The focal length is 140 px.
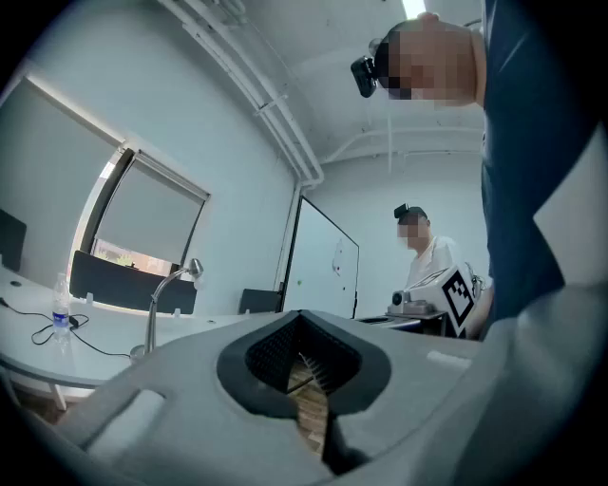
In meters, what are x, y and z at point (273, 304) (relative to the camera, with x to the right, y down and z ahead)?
(-0.342, 0.729, 1.564)

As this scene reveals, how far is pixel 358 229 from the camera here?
1889 mm

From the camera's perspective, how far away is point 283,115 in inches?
50.24

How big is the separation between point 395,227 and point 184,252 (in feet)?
7.74

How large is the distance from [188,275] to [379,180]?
266.7 centimetres

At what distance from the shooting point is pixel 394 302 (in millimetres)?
169

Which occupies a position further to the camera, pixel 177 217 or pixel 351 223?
pixel 351 223

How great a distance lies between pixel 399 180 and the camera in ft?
6.18

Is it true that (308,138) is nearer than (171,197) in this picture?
No

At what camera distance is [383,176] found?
2.02 meters

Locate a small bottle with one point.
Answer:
[62,308]

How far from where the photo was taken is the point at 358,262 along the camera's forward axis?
1.72 m

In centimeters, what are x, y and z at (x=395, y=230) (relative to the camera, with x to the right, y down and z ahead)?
(122.1, -14.8, 169.3)

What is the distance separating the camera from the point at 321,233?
3.600 feet

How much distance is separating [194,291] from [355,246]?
5.447ft

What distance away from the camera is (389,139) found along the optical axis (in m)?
1.43

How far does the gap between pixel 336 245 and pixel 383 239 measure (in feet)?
2.83

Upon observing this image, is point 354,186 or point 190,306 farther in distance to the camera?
point 354,186
